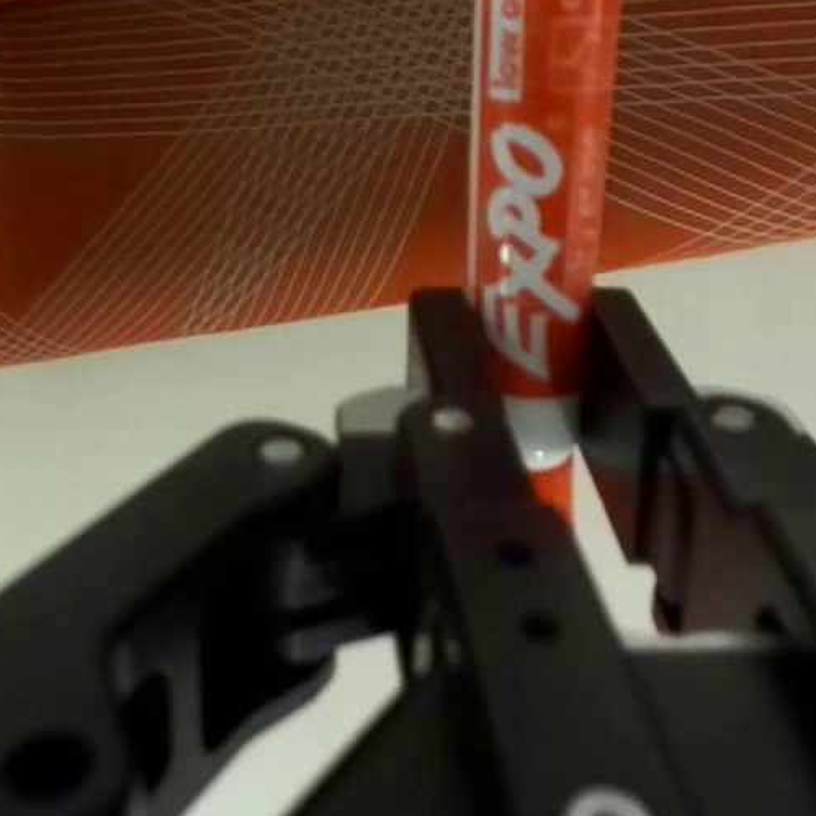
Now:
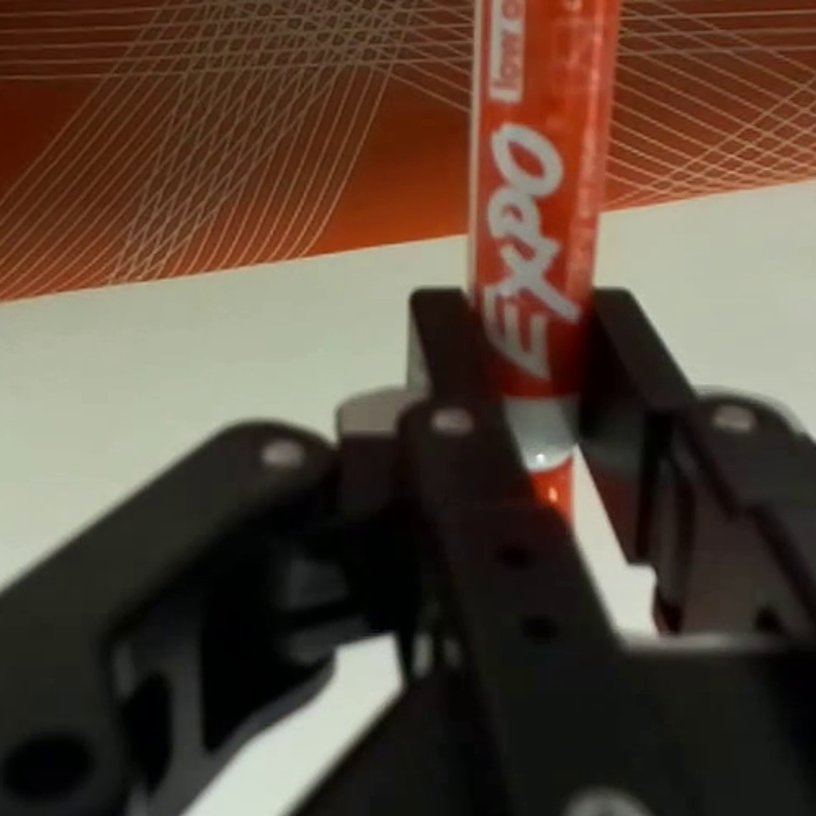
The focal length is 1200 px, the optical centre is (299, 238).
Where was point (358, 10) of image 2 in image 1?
[423, 65]
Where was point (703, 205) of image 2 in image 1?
[775, 259]
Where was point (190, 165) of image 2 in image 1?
[262, 216]
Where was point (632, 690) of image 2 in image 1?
on the gripper
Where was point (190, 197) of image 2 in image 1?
[262, 246]
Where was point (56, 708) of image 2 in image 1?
on the gripper
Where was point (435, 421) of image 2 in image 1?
on the gripper
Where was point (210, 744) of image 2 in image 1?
on the gripper
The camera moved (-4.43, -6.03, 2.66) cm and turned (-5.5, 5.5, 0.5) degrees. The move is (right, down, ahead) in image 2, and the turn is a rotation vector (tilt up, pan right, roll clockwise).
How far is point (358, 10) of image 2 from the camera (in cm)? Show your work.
Match in image 1: (423, 65)
Lens distortion: small
Without the rotation = (423, 65) rotated by (5.5, -5.5, -0.5) degrees = (306, -54)
Shift in y = -54 - 10 = -64 px
Pixels from centre = -54 - 238 = -292 px
Depth = (focal length · move down - pixels from centre · move ahead) / shift = (1200 · (-6.03) - (-292) · 2.66) / (-64) = (-7236 - (-776.72)) / (-64) = -6459.28 / (-64) = 100.9 cm
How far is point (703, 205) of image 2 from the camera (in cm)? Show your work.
Match in image 1: (775, 259)
Lens distortion: small
Without the rotation = (775, 259) rotated by (5.5, -5.5, -0.5) degrees = (647, 141)
Shift in y = 141 - 205 = -64 px
Pixels from centre = 141 - 238 = -97 px
Depth = (focal length · move down - pixels from centre · move ahead) / shift = (1200 · (-6.03) - (-97) · 2.66) / (-64) = (-7236 - (-258.02)) / (-64) = -6977.98 / (-64) = 109.0 cm
